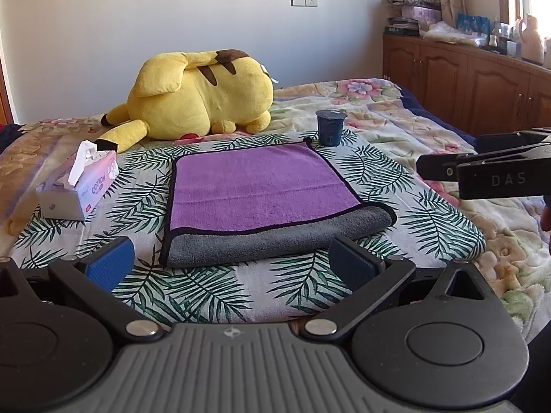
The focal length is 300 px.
1. In a top-to-bottom list of what's in the photo, would the dark blue cup be placed after the grey underside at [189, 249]?
No.
2. If the grey underside were exchanged with the dark blue cup, would the grey underside have to travel leftward in the camera's view?
No.
3. First claim: the yellow plush toy is closer to the camera than the grey underside. Second claim: the grey underside is closer to the camera than the yellow plush toy. Which should be rejected, the first claim or the second claim?
The first claim.
4. If this photo were flipped left to right, would the yellow plush toy appear to the right or left of the dark blue cup?
Right.
5. Someone says the grey underside is nearer to the camera than the yellow plush toy. Are they right?
Yes.
6. Would someone who claims the yellow plush toy lies left of the image centre be mistaken?
No.
